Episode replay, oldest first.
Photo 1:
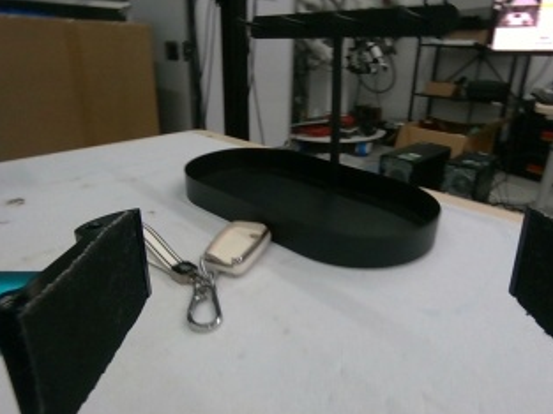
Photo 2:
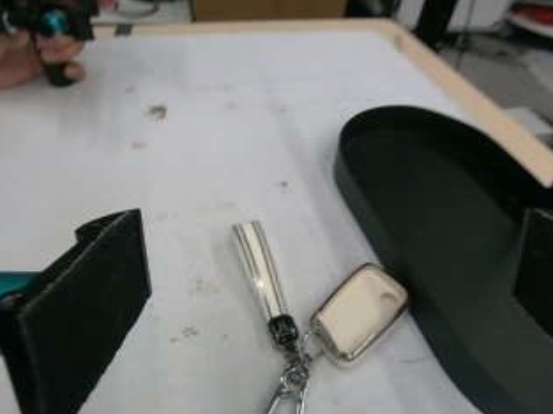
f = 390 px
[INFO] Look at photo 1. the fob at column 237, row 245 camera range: 307 mm
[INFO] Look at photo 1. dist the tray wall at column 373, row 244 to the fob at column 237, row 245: 106 mm
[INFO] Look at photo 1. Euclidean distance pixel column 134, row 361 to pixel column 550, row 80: 3103 mm
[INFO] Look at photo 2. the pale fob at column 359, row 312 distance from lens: 232 mm
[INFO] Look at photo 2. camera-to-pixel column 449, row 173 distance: 353 mm
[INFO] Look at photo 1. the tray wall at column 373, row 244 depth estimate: 290 mm
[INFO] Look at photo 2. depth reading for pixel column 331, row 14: 1945 mm
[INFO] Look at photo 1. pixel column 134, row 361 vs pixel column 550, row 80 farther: pixel column 550, row 80
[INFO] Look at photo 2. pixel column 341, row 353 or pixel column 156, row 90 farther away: pixel column 156, row 90
